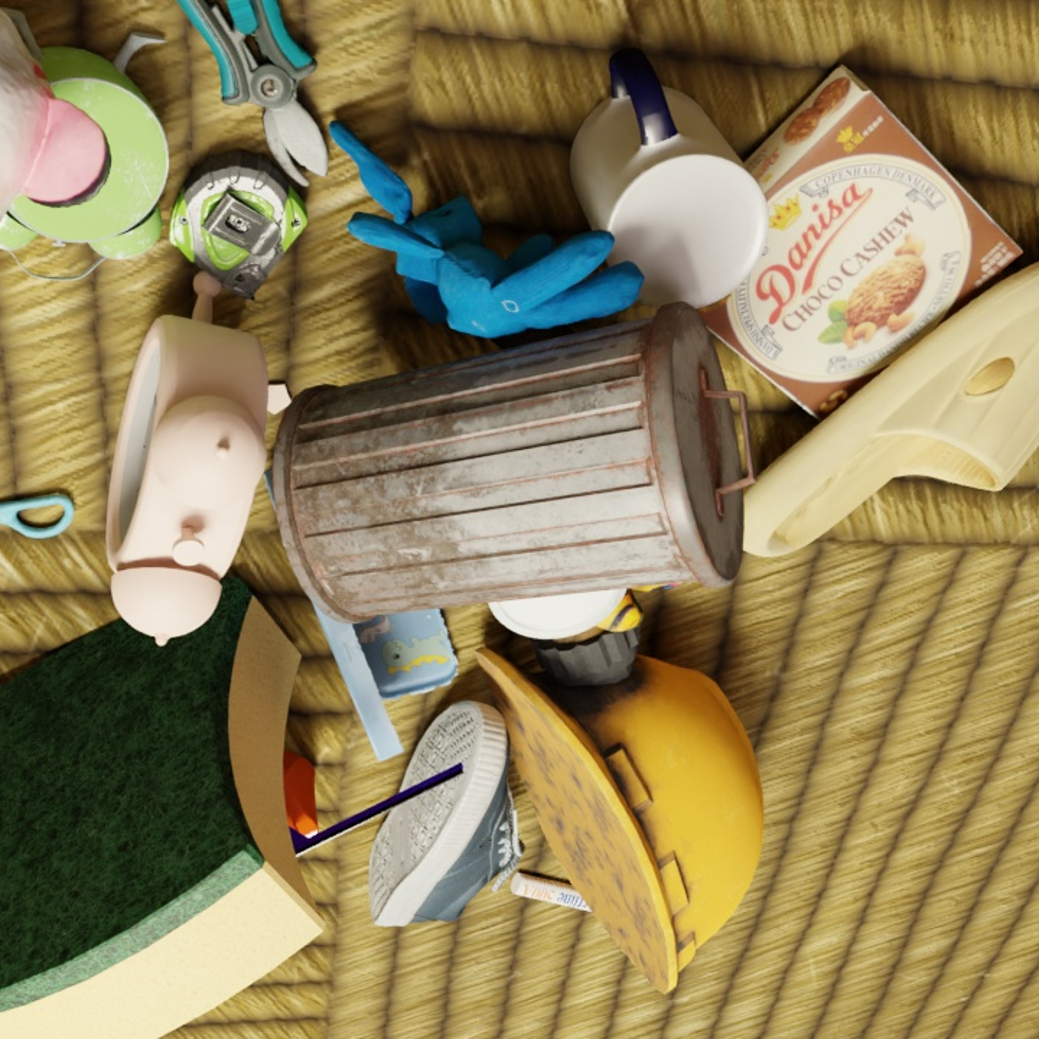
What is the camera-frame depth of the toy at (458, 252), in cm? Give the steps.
Edges: (341, 147), (641, 272)
Actual size across the view: about 15.5 cm
Size in pixels = sqrt((641 - 341)^2 + (272 - 147)^2) = 325 px
Focal length: about 1320 px
Depth = focal length * actual size / size in pixels = 1320 * 15.5 / 325 = 63.0 cm
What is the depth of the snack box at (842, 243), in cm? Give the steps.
Edges: (732, 351), (934, 157)
Actual size across the view: about 15.3 cm
Size in pixels = sqrt((934 - 732)^2 + (351 - 157)^2) = 280 px
Depth = focal length * actual size / size in pixels = 1320 * 15.3 / 280 = 72.1 cm
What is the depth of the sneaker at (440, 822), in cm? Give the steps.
Edges: (449, 705), (449, 921)
Actual size across the view: about 14.9 cm
Size in pixels = 921 - 705 = 216 px
Depth = focal length * actual size / size in pixels = 1320 * 14.9 / 216 = 91.1 cm
